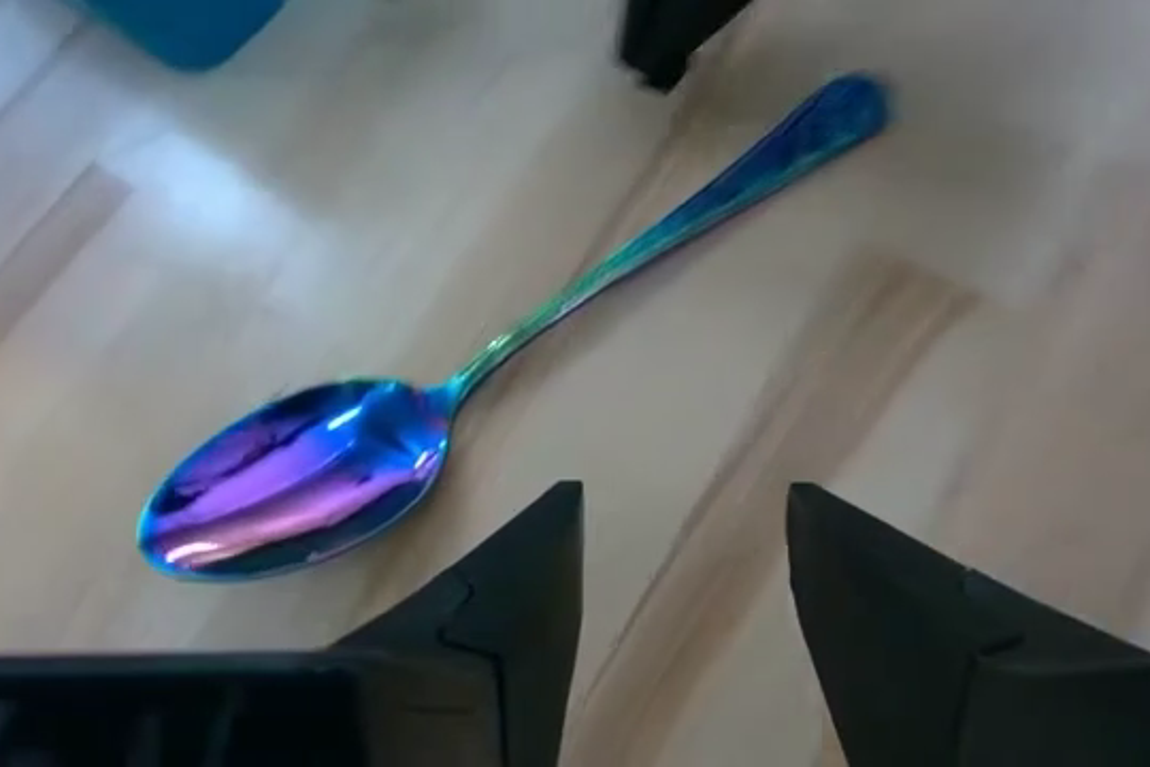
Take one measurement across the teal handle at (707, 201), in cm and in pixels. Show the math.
Physical span ≈ 12.5 cm
Opposite edges: (486, 345), (883, 88)
Span in pixels = √((883 - 486)² + (345 - 88)²) = 473 px
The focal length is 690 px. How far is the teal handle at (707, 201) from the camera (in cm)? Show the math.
Distance = focal length × physical span / span in pixels = 690 × 12.5 / 473 = 18.2 cm
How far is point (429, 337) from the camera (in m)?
0.184
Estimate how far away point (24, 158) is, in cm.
22.3
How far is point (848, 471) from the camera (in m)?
0.157
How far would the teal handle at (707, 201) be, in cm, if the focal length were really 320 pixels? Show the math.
Distance = focal length × physical span / span in pixels = 320 × 12.5 / 473 = 8.5 cm
